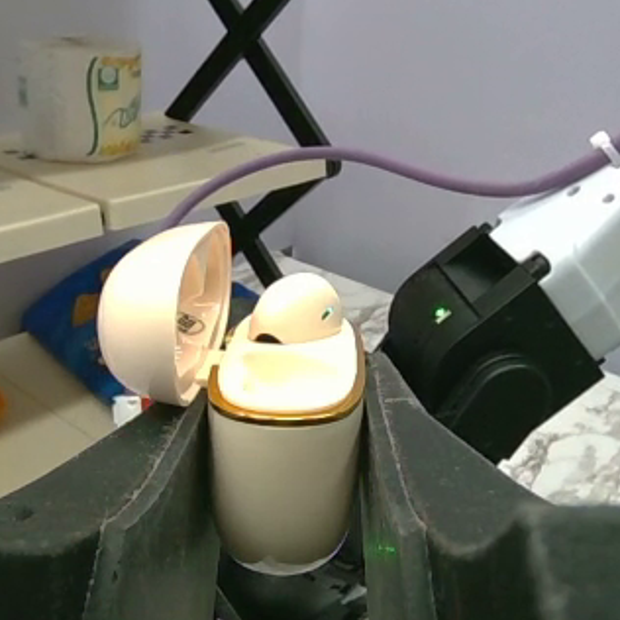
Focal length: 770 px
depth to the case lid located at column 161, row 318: 4 inches
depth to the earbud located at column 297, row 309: 5 inches
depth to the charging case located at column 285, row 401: 4 inches
